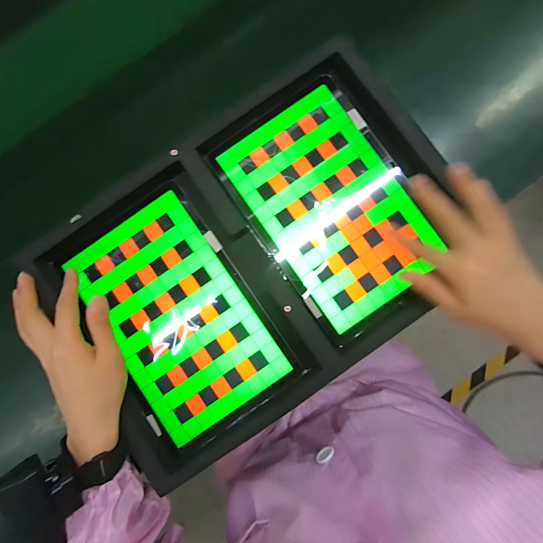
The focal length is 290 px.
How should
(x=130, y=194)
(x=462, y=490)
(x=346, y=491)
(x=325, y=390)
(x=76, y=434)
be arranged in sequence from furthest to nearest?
(x=325, y=390) → (x=130, y=194) → (x=76, y=434) → (x=346, y=491) → (x=462, y=490)

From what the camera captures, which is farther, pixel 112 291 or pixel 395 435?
pixel 112 291

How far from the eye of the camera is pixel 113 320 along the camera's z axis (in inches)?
12.24

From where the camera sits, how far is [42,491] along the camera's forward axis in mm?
231

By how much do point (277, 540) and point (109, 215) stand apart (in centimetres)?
33.1

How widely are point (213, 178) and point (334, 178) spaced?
5.16 inches

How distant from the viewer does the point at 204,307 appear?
310 millimetres

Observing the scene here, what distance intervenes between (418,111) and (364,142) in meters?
0.991

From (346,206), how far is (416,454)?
0.231 metres

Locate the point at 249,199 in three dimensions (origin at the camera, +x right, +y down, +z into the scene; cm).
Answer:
(-2.4, -7.8, 31.3)

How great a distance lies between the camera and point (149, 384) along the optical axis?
1.013ft

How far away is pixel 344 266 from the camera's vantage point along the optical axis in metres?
0.308

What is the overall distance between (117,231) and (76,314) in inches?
3.81

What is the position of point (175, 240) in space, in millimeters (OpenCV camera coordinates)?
(-105, -34, 315)

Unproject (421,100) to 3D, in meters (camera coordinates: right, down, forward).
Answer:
(0.538, -0.615, 1.037)

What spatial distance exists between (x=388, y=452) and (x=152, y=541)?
0.243 metres

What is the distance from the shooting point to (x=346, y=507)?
0.695 feet

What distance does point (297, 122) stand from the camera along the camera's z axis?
1.049 feet

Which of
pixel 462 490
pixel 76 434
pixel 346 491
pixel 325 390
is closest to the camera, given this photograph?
pixel 462 490

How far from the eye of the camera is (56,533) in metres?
0.241

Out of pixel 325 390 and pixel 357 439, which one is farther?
pixel 325 390

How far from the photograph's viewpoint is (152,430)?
303 mm
